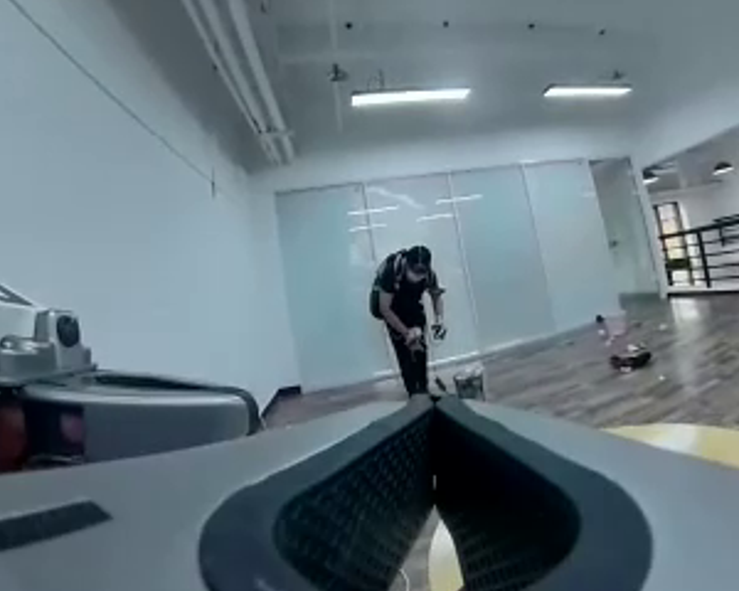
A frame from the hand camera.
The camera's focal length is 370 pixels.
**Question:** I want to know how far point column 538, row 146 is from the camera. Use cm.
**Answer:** The depth is 450.0 cm.

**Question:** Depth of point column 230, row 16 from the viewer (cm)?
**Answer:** The depth is 187.9 cm.

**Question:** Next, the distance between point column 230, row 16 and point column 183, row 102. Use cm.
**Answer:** The distance is about 79.9 cm.

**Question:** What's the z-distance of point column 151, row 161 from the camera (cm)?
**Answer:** 199.6 cm or so.

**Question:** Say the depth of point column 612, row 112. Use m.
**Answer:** The camera is 4.591 m from point column 612, row 112.

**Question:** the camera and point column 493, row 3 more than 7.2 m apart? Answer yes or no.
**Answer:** no

